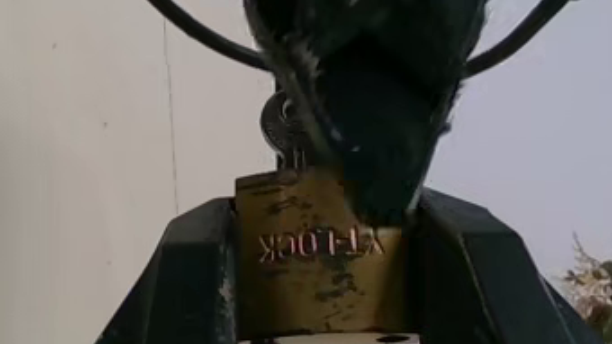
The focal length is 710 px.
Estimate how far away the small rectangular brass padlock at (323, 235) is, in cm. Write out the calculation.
True span ~ 2.1 cm
Opposite edges: (321, 169), (327, 333)
Span in pixels = sqrt((327 - 321)**2 + (333 - 169)**2) = 164 px
Depth = focal length * true span / span in pixels = 710 * 2.1 / 164 = 9.1 cm
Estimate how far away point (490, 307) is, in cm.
6.7
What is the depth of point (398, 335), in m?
0.09
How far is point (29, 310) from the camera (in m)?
0.25
